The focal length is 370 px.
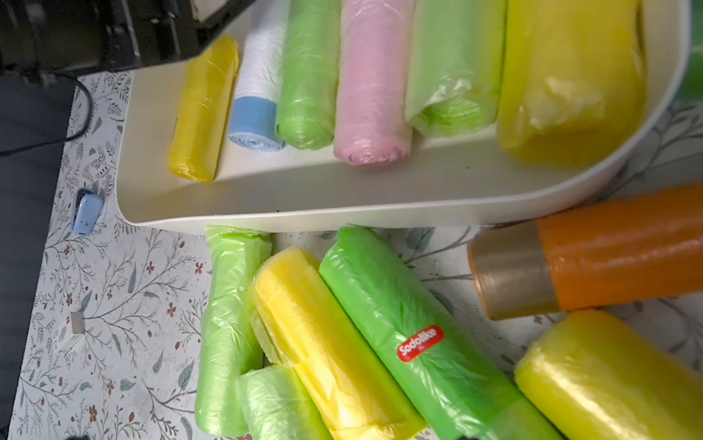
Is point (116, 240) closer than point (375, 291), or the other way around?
point (375, 291)

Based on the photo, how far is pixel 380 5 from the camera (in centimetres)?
24.9

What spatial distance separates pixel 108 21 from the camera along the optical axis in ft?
0.574

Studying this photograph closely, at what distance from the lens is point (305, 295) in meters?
0.233

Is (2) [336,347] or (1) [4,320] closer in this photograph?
(2) [336,347]

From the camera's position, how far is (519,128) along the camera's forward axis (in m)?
0.204

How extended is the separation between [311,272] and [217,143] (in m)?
0.175

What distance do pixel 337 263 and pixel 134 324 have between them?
287 mm

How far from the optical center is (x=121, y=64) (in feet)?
0.616

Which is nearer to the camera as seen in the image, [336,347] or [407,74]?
[336,347]

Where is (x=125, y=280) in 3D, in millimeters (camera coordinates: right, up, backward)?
(-272, -67, -397)

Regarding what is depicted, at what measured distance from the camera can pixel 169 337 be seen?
13.45 inches

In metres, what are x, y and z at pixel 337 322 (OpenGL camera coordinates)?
(-0.010, -0.058, -0.225)

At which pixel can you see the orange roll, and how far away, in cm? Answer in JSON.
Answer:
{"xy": [679, 234], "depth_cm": 16.9}

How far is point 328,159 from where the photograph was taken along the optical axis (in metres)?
0.299

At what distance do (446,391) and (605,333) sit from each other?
0.224 feet

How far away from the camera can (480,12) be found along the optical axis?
222 millimetres

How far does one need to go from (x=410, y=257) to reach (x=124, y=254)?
35.0 centimetres
